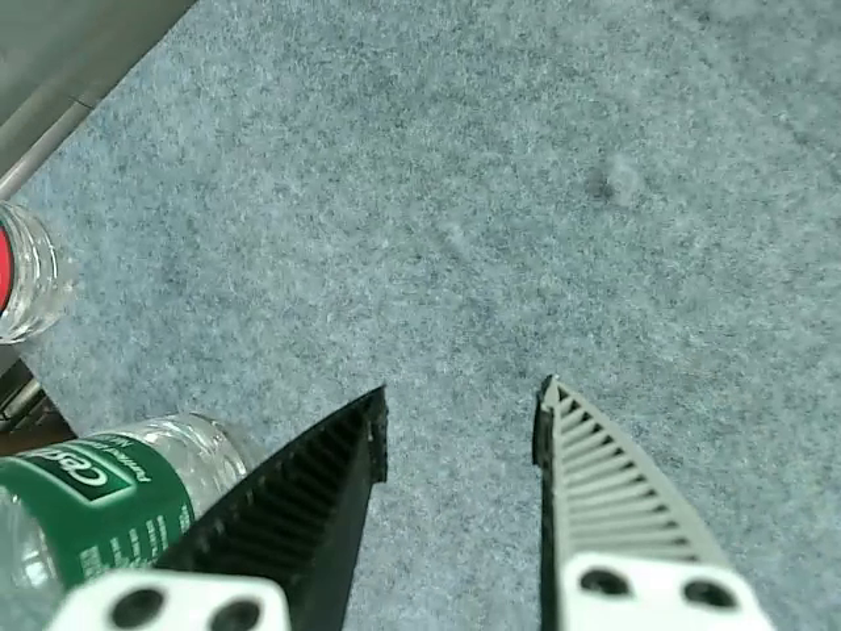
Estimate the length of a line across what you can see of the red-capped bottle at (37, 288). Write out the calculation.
Real span ≈ 5.0 cm
Endpoints: (37, 218), (37, 334)
Span in the image = 334 - 218 = 116 px
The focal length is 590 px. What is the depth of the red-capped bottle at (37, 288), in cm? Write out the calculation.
Depth = focal length × real span / span in the image = 590 × 5.0 / 116 = 25.4 cm
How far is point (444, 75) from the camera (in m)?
0.234
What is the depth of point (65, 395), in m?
0.263
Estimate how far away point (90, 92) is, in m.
0.266
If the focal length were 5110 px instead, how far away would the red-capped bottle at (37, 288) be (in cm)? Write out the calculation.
Depth = focal length × real span / span in the image = 5110 × 5.0 / 116 = 220.3 cm
